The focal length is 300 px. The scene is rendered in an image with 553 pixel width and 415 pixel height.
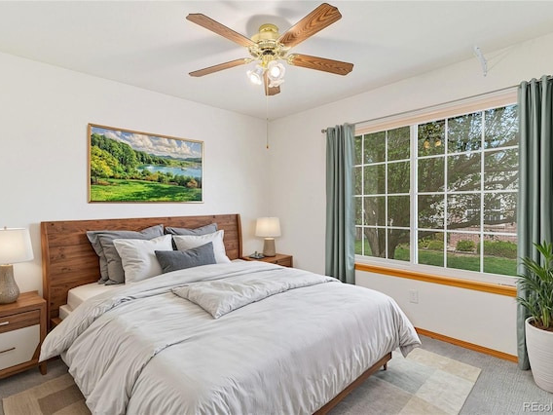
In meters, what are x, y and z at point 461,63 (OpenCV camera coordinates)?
(1.71, -1.32, 2.80)

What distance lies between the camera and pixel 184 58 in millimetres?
2657

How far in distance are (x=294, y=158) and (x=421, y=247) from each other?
79.3 inches

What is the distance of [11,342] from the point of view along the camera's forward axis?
2.24 meters

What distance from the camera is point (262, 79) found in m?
2.38

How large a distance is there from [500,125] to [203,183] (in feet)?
10.5

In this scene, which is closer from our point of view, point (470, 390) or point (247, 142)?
point (470, 390)

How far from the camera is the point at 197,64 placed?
277 cm

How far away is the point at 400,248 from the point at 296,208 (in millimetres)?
1485

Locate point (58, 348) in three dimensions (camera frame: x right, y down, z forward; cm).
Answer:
(-144, 93, 200)

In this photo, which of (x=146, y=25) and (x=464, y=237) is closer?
(x=146, y=25)

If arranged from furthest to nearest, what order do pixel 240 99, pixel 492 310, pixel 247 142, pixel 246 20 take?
pixel 247 142, pixel 240 99, pixel 492 310, pixel 246 20

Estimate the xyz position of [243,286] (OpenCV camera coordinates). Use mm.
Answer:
(-237, 574, 2194)

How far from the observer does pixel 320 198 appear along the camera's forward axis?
399cm

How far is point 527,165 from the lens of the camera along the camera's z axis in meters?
2.43

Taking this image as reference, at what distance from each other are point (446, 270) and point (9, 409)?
365 cm

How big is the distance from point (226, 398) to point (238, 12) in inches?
88.1

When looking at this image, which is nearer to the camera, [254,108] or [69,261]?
[69,261]

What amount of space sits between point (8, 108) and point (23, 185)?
0.65 metres

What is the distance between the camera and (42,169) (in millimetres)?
2711

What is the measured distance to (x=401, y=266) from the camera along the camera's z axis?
133 inches

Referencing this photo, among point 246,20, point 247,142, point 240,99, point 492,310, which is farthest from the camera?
point 247,142

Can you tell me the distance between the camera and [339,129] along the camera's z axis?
12.1 ft
